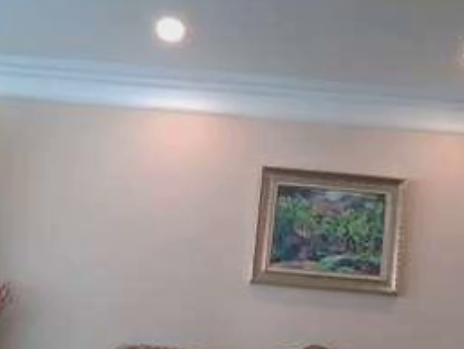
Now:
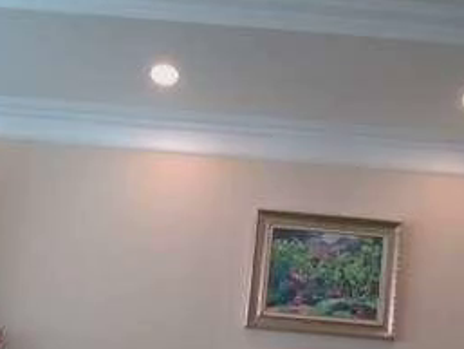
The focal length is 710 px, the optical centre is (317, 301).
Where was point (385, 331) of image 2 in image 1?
[388, 287]
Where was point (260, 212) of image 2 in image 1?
[265, 169]
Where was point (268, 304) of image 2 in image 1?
[272, 260]
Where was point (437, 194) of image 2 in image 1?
[440, 152]
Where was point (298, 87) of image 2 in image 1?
[303, 42]
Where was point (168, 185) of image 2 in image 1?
[174, 143]
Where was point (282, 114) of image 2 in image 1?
[286, 72]
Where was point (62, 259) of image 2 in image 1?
[68, 215]
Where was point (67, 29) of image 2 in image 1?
out of view
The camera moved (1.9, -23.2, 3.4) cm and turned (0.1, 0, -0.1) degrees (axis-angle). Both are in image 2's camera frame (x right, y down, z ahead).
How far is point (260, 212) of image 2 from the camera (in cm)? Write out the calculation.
Same point in image 1: (265, 169)
Lens distortion: small
With the camera's turn undone = (265, 169) rotated by (-0.1, 0, 0.1) degrees = (265, 170)
Parallax in y = 170 - 212 = -42 px
Pixels from centre = 170 - 301 = -131 px
Depth = (focal length * move down - pixels from centre * move ahead) / parallax = (710 * (-23.2) - (-131) * 3.4) / (-42) = (-16472 - (-445.4)) / (-42) = -16026.6 / (-42) = 381.6 cm
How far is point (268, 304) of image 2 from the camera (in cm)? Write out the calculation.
Same point in image 1: (272, 260)
Lens distortion: small
With the camera's turn undone = (272, 260) rotated by (-0.1, 0, 0.1) degrees = (272, 261)
Parallax in y = 261 - 304 = -43 px
Pixels from centre = 261 - 301 = -40 px
Depth = (focal length * move down - pixels from centre * move ahead) / parallax = (710 * (-23.2) - (-40) * 3.4) / (-43) = (-16472 - (-136)) / (-43) = -16336 / (-43) = 379.9 cm
